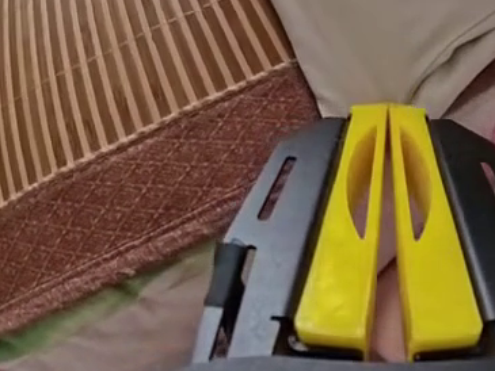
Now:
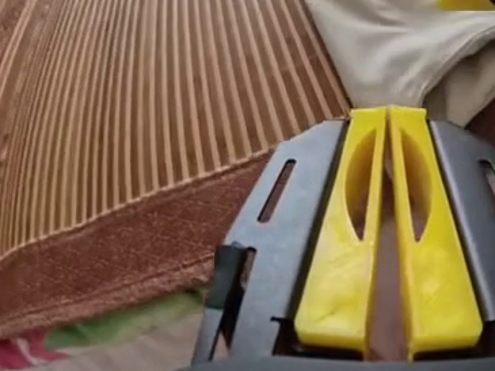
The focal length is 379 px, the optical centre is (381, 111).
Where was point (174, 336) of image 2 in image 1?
[106, 333]
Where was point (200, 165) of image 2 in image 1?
[100, 136]
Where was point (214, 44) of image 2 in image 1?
out of view
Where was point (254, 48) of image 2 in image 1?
out of view
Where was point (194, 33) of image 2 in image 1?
out of view
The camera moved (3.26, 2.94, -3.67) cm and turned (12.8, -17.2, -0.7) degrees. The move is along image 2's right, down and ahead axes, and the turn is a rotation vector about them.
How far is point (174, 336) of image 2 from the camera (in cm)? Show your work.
Same point in image 1: (106, 333)
Lens distortion: too large to triangulate
Depth ≈ 27.8 cm
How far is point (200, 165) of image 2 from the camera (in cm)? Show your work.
Same point in image 1: (100, 136)
Lens distortion: too large to triangulate
Depth ≈ 34.3 cm
